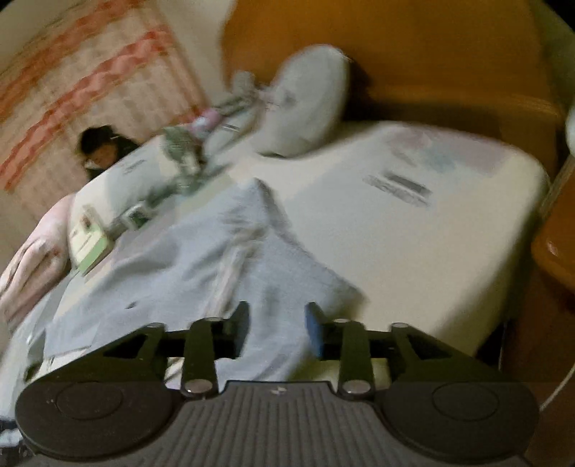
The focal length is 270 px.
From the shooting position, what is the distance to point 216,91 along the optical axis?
2236 millimetres

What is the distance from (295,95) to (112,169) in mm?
788

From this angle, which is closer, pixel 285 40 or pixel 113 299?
pixel 113 299

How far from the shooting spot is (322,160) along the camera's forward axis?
18.12 inches

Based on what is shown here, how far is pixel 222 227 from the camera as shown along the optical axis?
36.8cm

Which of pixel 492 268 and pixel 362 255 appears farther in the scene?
pixel 362 255

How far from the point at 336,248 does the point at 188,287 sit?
0.19m

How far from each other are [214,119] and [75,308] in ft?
3.02

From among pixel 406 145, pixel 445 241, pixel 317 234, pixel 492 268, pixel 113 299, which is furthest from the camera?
pixel 113 299

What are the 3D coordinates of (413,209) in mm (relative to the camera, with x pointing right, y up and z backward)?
(144, 41, -260)

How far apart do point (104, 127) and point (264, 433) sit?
5.161 feet

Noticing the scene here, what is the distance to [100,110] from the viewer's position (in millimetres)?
1844

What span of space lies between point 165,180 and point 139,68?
1994 mm

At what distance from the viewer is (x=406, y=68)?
341 millimetres

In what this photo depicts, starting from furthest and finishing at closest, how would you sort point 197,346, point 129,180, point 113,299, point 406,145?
point 129,180 > point 113,299 > point 406,145 > point 197,346

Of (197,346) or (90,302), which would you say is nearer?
(197,346)

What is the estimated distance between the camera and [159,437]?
0.04 metres

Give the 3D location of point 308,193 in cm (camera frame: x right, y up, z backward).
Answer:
(4.4, 8.0, -39.2)

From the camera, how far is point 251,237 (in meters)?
0.33

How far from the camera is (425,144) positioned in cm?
33.9

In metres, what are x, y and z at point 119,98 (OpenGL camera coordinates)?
(-1.494, 1.384, -1.877)

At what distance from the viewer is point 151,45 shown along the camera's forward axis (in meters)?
1.75

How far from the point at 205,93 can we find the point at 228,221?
2.43 metres
